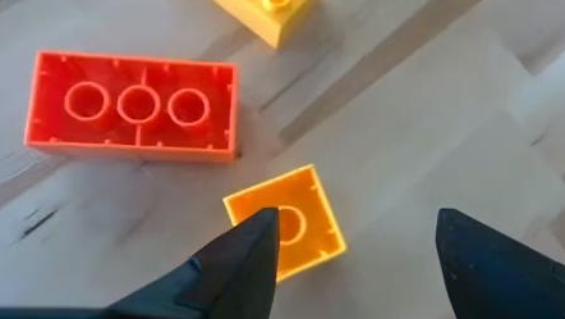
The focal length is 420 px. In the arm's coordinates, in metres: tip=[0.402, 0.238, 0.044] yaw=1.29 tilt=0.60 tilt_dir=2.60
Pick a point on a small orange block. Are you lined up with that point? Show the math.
Small orange block: pixel (312, 241)
Going straight down, the gripper lands at: (341, 235)
Error right in the image ~ -0.009 m
Error up in the image ~ -0.002 m
Image right, in the arm's axes = (cos(yaw), sin(yaw)) = (cos(1.29), sin(1.29)) = (0.277, 0.961)
Image up, in the arm's axes = (-sin(yaw), cos(yaw)) = (-0.961, 0.277)
Move = error right * image right + error up * image up = -0.009 * (0.277, 0.961) + (-0.002) * (-0.961, 0.277) = (-0.001, -0.009) m
New position = tip + move = (0.402, 0.238) + (-0.001, -0.009) = (0.401, 0.229) m
Distance to move = sqrt((-0.001)**2 + (-0.009)**2) = 0.009 m
Lined up (within 0.02 m)? 0.009 < 0.02, so yes
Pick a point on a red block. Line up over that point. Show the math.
Red block: pixel (141, 108)
Going straight down, the gripper lands at: (341, 235)
Error right in the image ~ -0.069 m
Error up in the image ~ 0.044 m
Image right, in the arm's axes = (cos(yaw), sin(yaw)) = (cos(1.29), sin(1.29)) = (0.277, 0.961)
Image up, in the arm's axes = (-sin(yaw), cos(yaw)) = (-0.961, 0.277)
Move = error right * image right + error up * image up = -0.069 * (0.277, 0.961) + 0.044 * (-0.961, 0.277) = (-0.061, -0.054) m
New position = tip + move = (0.402, 0.238) + (-0.061, -0.054) = (0.341, 0.184) m
Distance to move = sqrt((-0.061)**2 + (-0.054)**2) = 0.081 m
Already lined up (within 0.02 m)? 0.081 >= 0.02, so no
